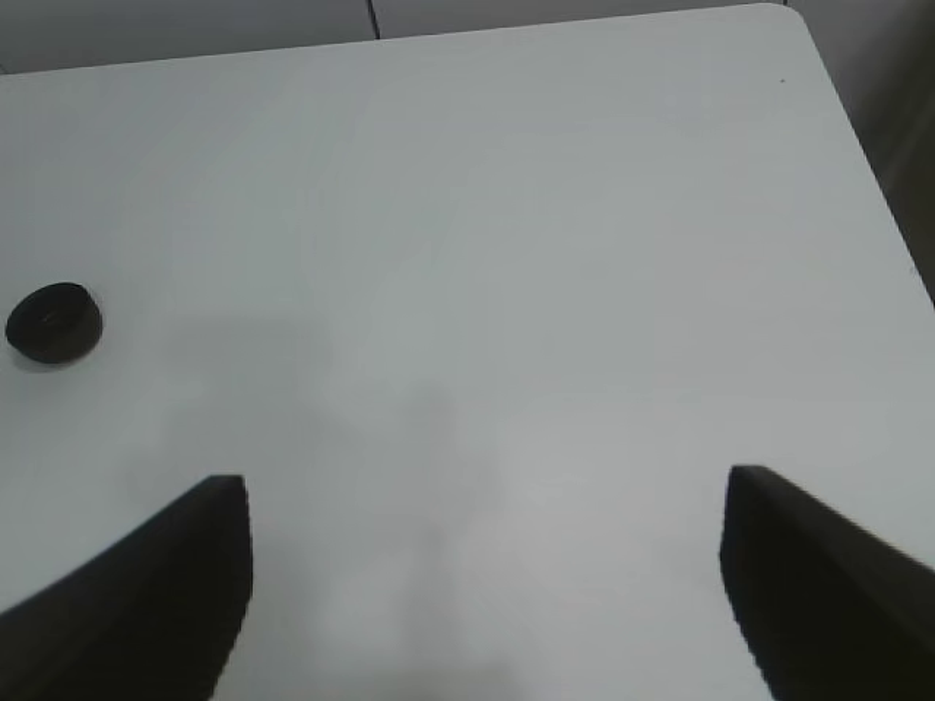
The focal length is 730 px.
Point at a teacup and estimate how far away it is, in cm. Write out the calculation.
Position in the image: (54, 322)
Edges: (36, 290), (71, 361)
Span in pixels = √((71 − 36)² + (361 − 290)²) = 79 px
Actual span ≈ 4.9 cm
Distance = focal length × actual span ÷ span in pixels = 730 × 4.9 ÷ 79 = 45.3 cm
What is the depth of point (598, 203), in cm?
47.2
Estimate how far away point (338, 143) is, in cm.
51.9
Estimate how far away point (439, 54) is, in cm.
57.0
